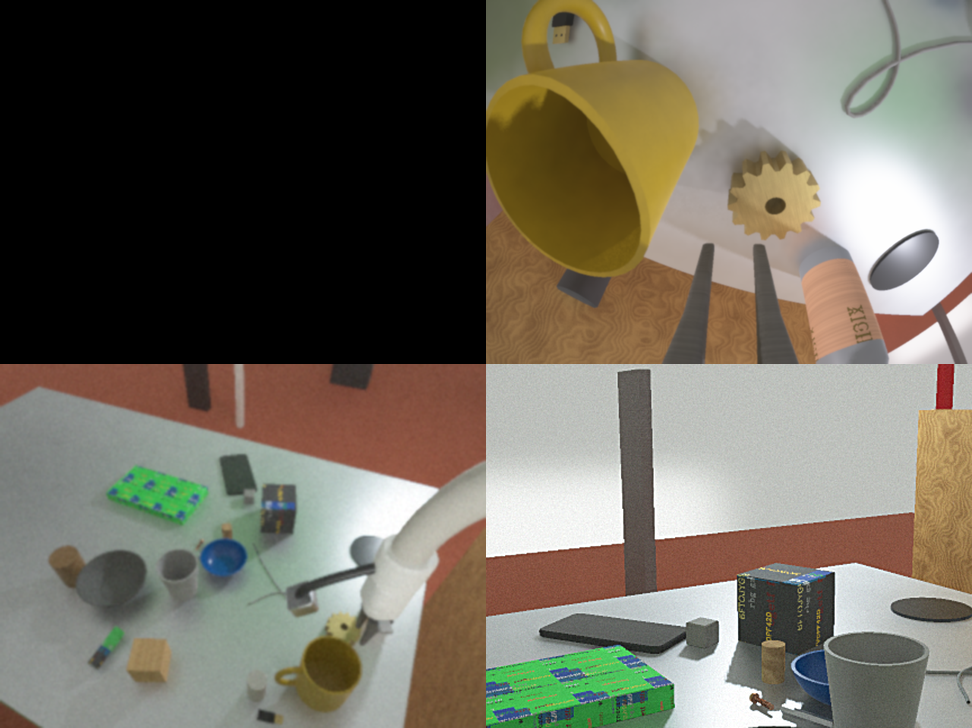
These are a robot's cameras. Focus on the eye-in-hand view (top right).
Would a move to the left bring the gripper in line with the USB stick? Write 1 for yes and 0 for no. 1
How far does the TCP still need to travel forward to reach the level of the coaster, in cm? 3.2 centimetres
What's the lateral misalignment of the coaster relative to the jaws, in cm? right: 19.3 centimetres
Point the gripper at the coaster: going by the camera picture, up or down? down
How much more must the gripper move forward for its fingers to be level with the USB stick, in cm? 3.8 centimetres
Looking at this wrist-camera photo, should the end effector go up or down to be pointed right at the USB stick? up
